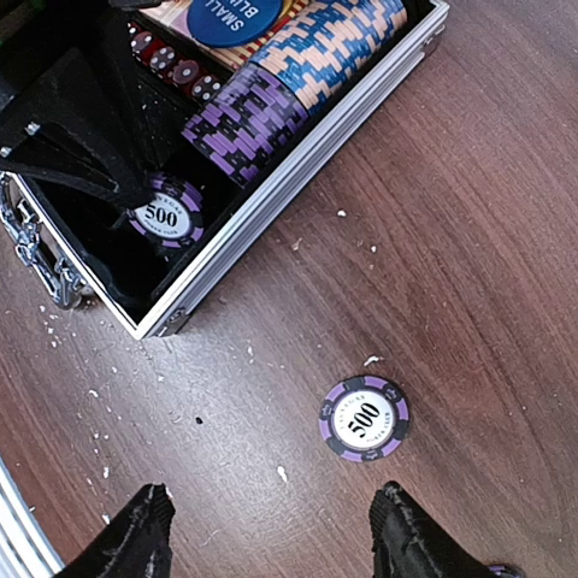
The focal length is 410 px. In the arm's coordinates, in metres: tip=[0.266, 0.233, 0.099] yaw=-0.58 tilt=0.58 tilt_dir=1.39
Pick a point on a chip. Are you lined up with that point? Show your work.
Chip: pixel (363, 416)
Going straight down, the gripper lands at: (316, 428)
Error right in the picture ≈ 0.021 m
Error up in the picture ≈ 0.006 m
Picture right, in the arm's axes = (cos(yaw), sin(yaw)) = (cos(-0.58), sin(-0.58)) = (0.836, -0.548)
Picture up, in the arm's axes = (-sin(yaw), cos(yaw)) = (0.548, 0.836)
Move = error right × picture right + error up × picture up = 0.021 × (0.836, -0.548) + 0.006 × (0.548, 0.836) = (0.021, -0.006) m
Target = tip + move = (0.266, 0.233) + (0.021, -0.006) = (0.287, 0.227) m
Length of the move = √(0.021² + (-0.006)²) = 0.022 m
Lined up (within 0.02 m)? 0.022 ≥ 0.02, so no
